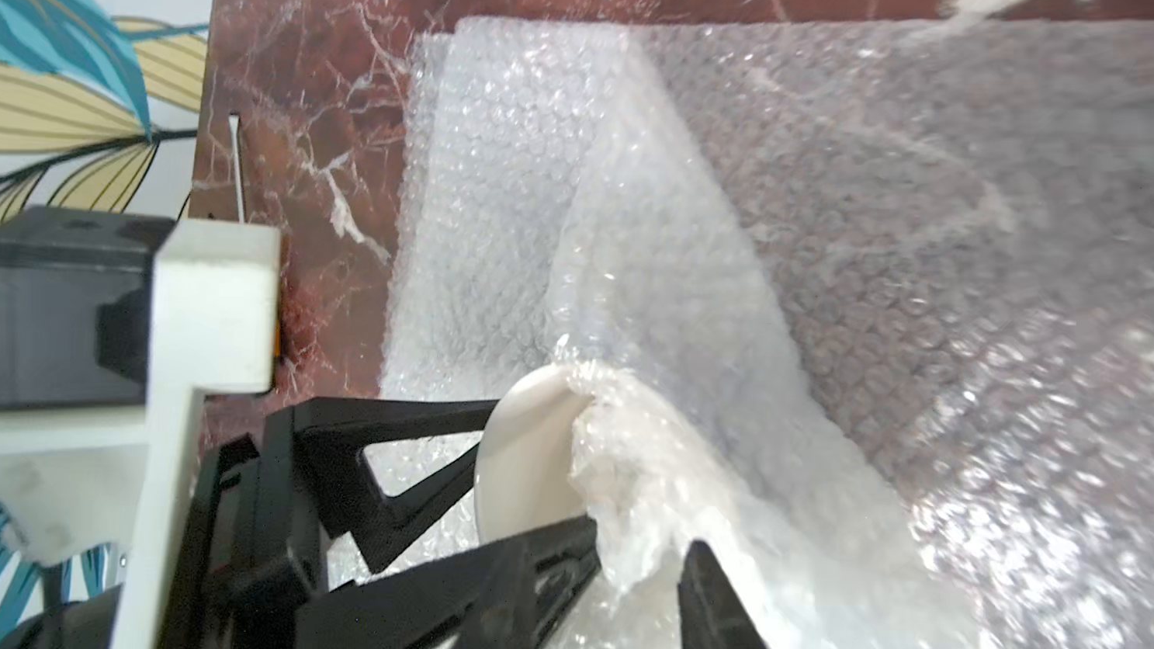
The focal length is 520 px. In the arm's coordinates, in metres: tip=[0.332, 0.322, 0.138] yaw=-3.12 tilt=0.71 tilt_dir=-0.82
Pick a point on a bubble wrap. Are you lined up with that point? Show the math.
Bubble wrap: at (1053, 220)
Spot straight below the gripper: (766, 425)
Gap right in the image ≈ 0.086 m
Gap up in the image ≈ 0.068 m
Image right, in the arm's axes = (cos(yaw), sin(yaw)) = (cos(-3.12), sin(-3.12)) = (-1.000, -0.022)
Image up, in the arm's axes = (-sin(yaw), cos(yaw)) = (0.022, -1.000)
Move = gap right × image right + gap up × image up = 0.086 × (-1.000, -0.022) + 0.068 × (0.022, -1.000) = (-0.085, -0.070) m
New position = tip + move = (0.332, 0.322) + (-0.085, -0.070) = (0.247, 0.252) m
Distance to move = √((-0.085)² + (-0.070)²) = 0.110 m
Lined up (within 0.02 m)? 0.110 ≥ 0.02, so no
